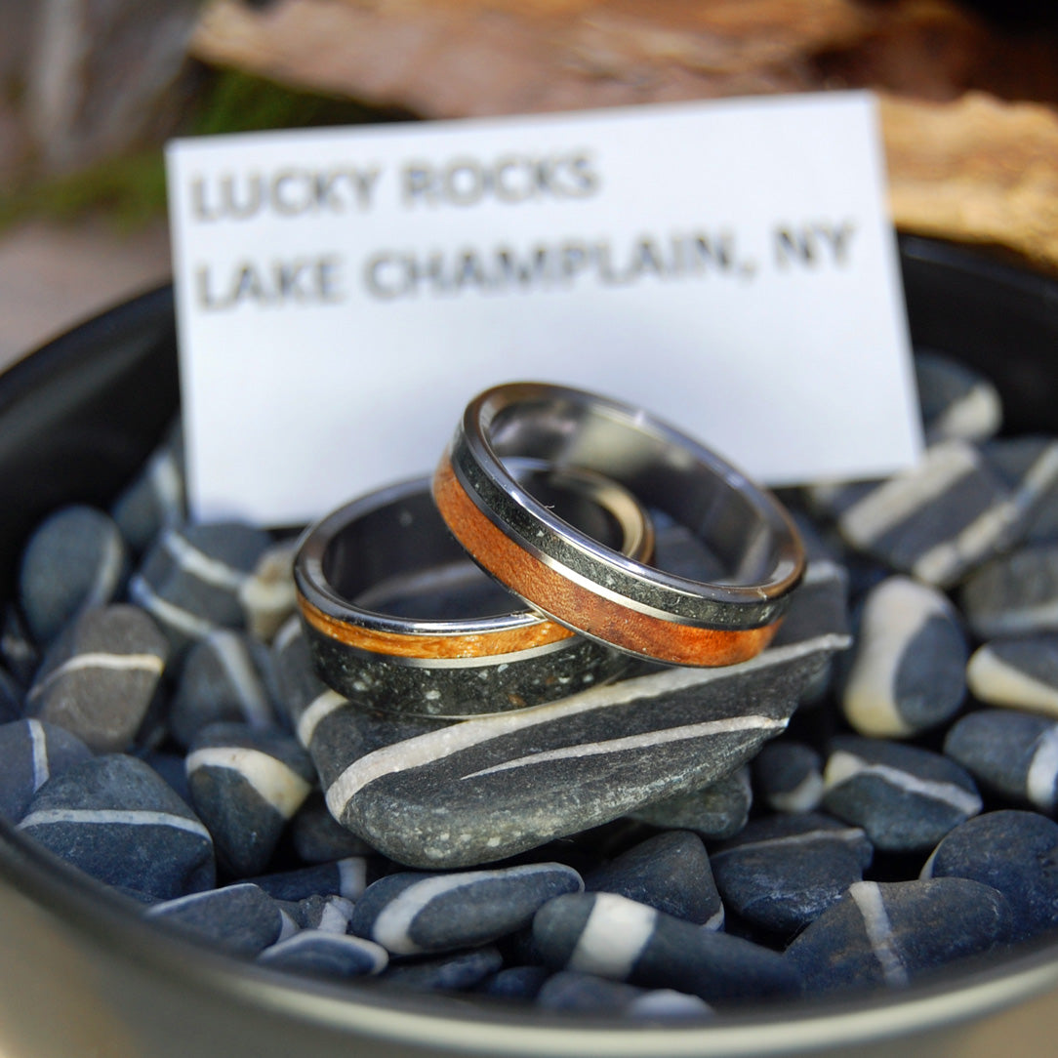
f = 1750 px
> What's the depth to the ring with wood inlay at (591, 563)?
Approximately 8.9 cm.
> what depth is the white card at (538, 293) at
Estimated at 11.9 cm.
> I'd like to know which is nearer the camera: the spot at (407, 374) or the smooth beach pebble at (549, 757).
It's the smooth beach pebble at (549, 757).
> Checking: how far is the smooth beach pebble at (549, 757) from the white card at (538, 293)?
Approximately 3.9 cm.
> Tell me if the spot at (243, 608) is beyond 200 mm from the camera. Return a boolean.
False
